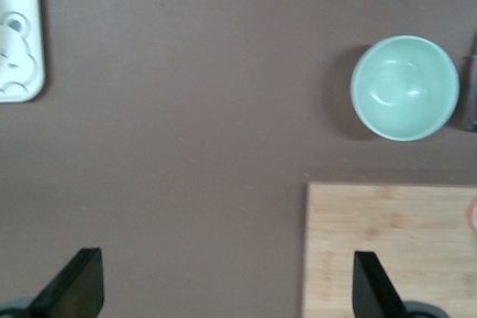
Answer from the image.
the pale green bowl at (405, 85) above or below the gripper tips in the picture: Above
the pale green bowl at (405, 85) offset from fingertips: Right 7.6 inches, up 1.7 inches, forward 14.4 inches
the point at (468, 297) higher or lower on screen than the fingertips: Lower
